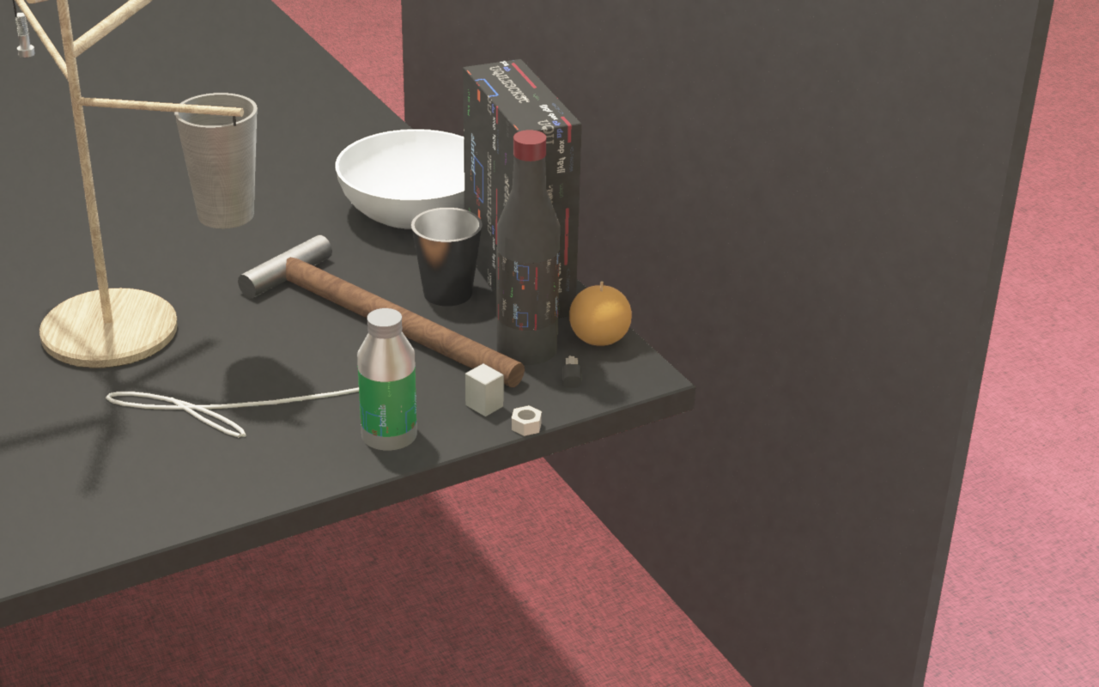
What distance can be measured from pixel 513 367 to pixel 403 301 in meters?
0.20

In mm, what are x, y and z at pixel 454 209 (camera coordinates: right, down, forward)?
(-98, -139, 1743)

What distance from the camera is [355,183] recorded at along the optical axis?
1908mm

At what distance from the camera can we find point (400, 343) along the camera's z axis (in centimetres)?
148.4

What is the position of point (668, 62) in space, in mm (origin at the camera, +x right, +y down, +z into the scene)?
(155, -366, 2196)

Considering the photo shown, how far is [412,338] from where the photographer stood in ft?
5.48

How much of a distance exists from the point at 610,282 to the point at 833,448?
1.761 ft

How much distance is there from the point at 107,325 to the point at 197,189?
0.20 m

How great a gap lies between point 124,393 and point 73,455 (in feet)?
0.32

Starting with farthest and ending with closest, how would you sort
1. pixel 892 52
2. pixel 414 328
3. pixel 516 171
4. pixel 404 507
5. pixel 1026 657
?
1. pixel 404 507
2. pixel 1026 657
3. pixel 892 52
4. pixel 414 328
5. pixel 516 171

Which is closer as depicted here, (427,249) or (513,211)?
(513,211)

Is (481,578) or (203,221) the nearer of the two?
(203,221)

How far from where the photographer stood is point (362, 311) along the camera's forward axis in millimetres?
1701

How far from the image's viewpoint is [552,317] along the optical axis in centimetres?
163.4

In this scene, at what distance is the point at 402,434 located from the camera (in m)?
1.52

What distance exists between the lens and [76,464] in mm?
1501

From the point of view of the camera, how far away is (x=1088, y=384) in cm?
309.8

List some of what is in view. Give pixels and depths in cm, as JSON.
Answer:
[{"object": "hammer", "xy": [366, 301], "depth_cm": 169.9}]
